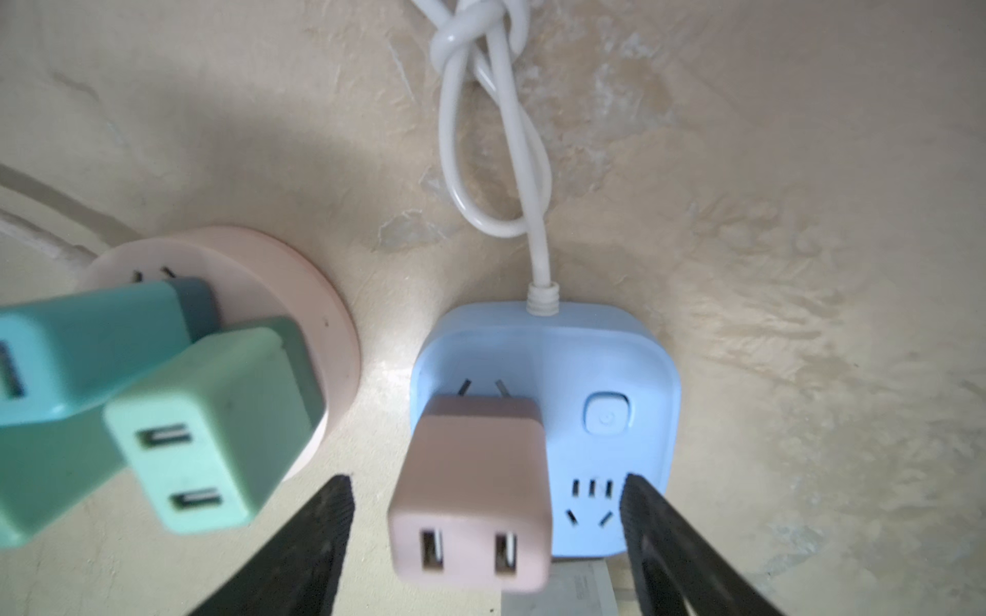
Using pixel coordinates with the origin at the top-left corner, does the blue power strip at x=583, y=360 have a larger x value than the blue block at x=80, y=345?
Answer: yes
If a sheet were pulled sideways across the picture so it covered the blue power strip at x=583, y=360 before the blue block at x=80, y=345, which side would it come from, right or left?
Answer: right
